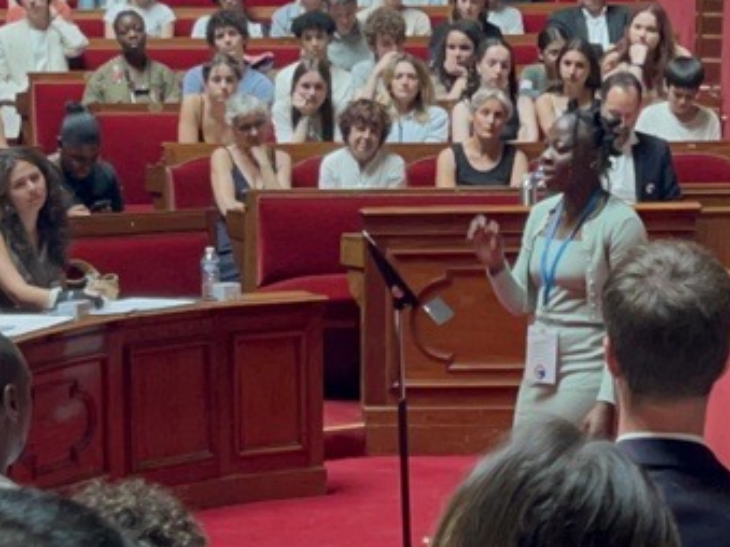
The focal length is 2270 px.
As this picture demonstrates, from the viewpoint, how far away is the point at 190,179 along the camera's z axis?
8.55 metres

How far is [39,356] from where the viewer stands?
6.21 meters

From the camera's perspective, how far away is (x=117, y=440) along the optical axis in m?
6.65

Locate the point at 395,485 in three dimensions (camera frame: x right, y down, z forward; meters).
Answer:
(0.09, 0.67, 7.18)

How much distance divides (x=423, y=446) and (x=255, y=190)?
45.2 inches

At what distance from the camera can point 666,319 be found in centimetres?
315

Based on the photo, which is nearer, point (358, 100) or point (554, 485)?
point (554, 485)

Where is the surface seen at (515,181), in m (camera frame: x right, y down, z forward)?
(0.53, -0.32, 8.10)

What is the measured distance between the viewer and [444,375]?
7487 millimetres

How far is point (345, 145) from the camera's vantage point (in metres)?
8.28

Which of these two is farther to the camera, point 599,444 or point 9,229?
point 9,229

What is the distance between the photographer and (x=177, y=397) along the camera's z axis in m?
6.87

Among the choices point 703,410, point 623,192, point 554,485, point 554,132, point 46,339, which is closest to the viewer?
point 554,485

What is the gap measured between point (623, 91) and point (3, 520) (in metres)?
6.94

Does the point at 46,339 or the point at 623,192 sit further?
the point at 623,192

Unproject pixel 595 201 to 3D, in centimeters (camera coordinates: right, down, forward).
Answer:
(53, -17, 526)

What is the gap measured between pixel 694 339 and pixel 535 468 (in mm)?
1533

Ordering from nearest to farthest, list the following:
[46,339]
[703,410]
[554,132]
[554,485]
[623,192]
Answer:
1. [554,485]
2. [703,410]
3. [554,132]
4. [46,339]
5. [623,192]

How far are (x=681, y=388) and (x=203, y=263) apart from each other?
4430mm

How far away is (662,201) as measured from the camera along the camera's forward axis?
24.9 ft

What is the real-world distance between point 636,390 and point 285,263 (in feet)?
16.0

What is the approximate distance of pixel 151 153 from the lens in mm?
9395

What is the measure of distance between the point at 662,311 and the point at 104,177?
516 cm
